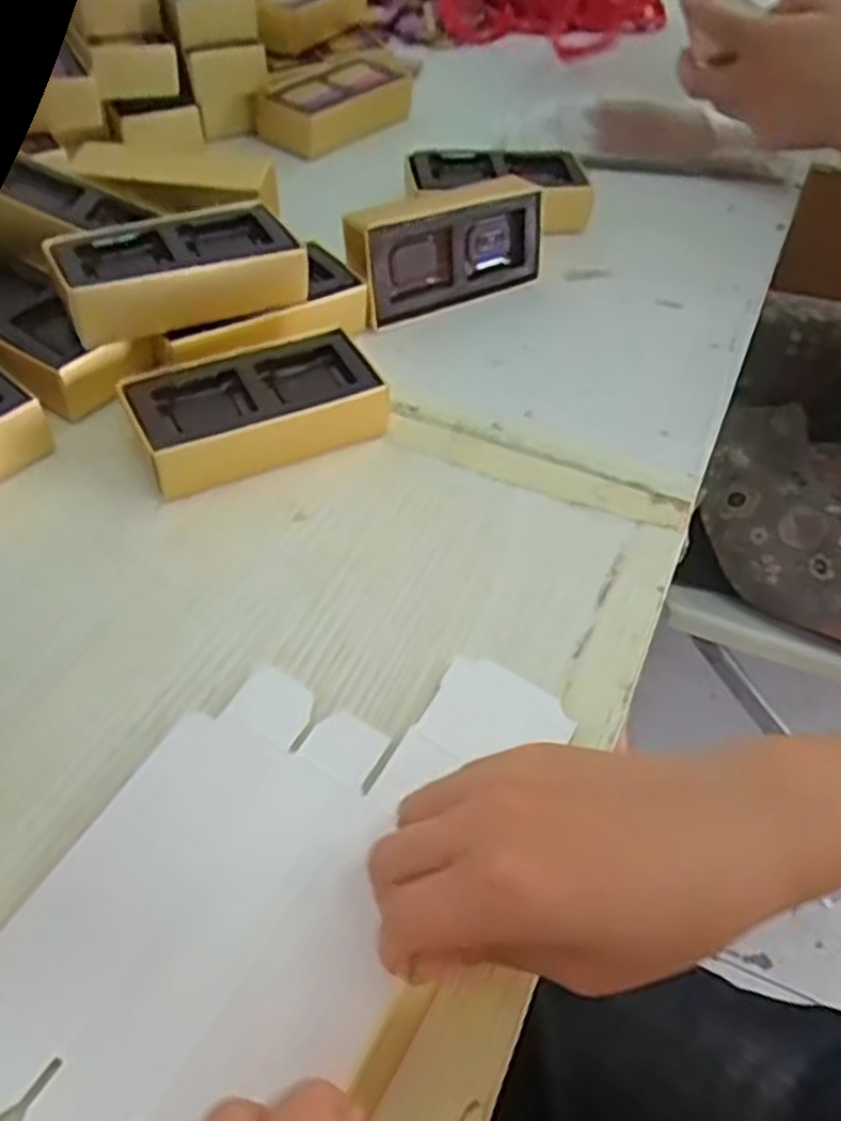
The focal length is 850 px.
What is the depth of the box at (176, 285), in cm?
43.1
